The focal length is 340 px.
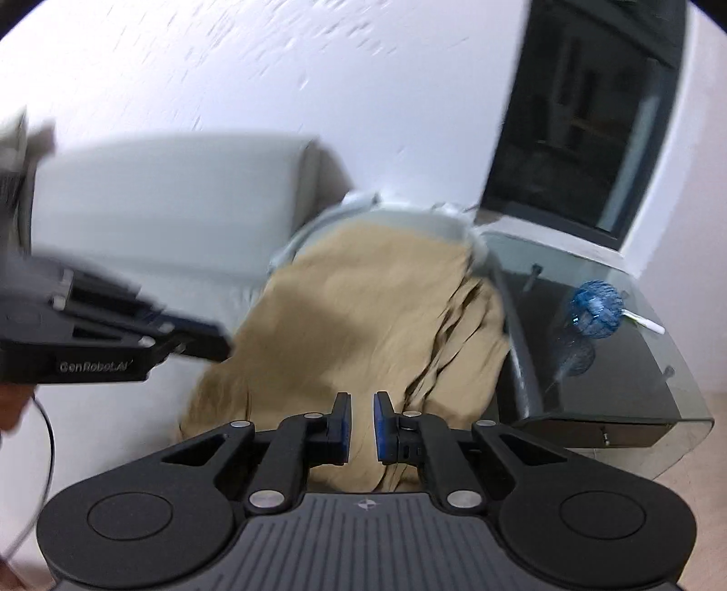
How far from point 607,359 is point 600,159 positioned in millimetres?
484

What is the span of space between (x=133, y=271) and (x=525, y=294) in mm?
696

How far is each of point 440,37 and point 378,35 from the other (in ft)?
0.34

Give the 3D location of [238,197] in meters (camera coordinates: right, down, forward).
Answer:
(-0.225, -0.197, 0.512)

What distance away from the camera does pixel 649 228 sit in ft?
2.06

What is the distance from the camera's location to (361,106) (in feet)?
1.67

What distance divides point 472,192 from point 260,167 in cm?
38.3

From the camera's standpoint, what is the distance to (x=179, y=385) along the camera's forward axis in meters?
0.34

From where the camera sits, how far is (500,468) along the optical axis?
7.1 cm

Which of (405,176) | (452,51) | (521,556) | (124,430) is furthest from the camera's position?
(405,176)

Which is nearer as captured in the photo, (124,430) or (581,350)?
(124,430)

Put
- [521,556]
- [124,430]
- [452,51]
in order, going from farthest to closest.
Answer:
[452,51] → [124,430] → [521,556]

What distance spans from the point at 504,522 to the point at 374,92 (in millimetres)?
610

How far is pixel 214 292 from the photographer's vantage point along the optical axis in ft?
1.56

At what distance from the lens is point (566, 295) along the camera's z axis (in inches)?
21.28

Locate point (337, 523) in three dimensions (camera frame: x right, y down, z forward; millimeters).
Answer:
(-6, 38, 53)

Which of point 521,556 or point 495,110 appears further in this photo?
point 495,110

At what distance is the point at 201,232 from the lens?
53.9cm

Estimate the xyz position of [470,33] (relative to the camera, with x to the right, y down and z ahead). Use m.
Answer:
(0.163, -0.467, 0.396)

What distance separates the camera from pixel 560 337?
17.93 inches

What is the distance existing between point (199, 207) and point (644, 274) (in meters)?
1.03

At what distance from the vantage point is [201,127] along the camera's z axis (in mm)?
542

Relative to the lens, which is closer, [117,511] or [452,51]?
[117,511]
